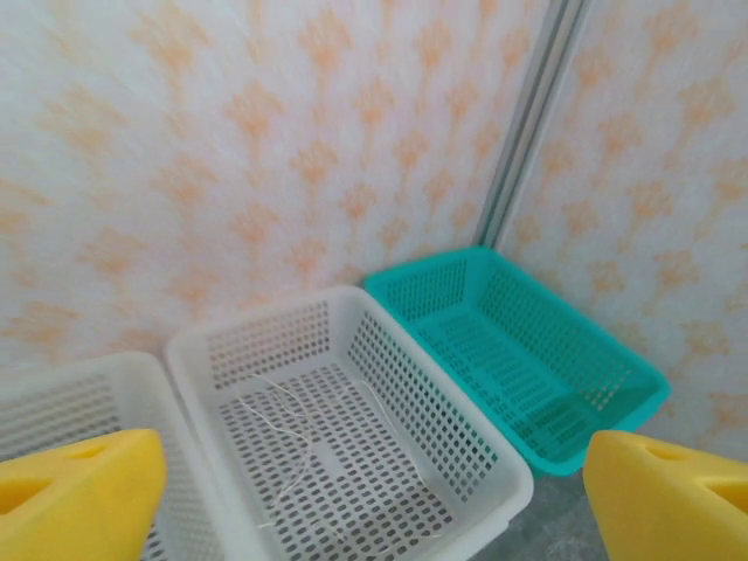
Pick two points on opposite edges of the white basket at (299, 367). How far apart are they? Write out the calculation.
True span ≈ 25.7 cm
Edge pixels: (225, 487), (457, 389)
Span in pixels = sqrt((457 - 225)^2 + (487 - 389)^2) = 252 px
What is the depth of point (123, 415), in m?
0.498
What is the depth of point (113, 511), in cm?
7.8
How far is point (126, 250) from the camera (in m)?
0.438
